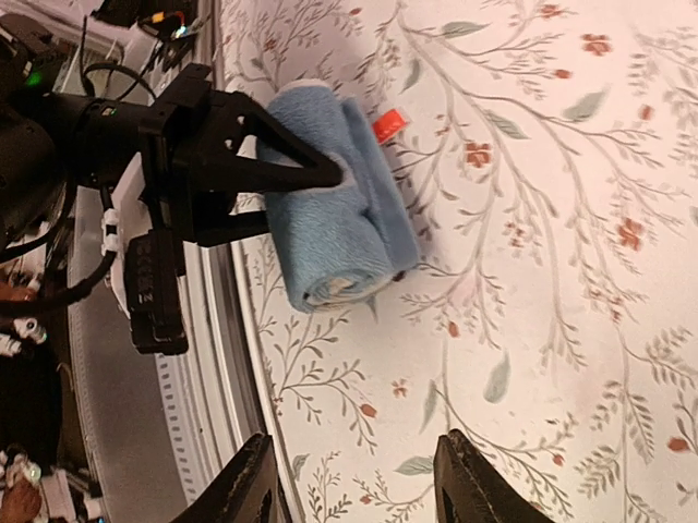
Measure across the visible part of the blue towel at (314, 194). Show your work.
Actual size ≈ 6.9 cm
Edge pixels: (266, 207), (391, 174)
Size in pixels = √((391 − 266)² + (207 − 174)²) = 129 px
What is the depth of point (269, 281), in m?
0.26
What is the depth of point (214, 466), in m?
0.28
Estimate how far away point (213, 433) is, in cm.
28.4
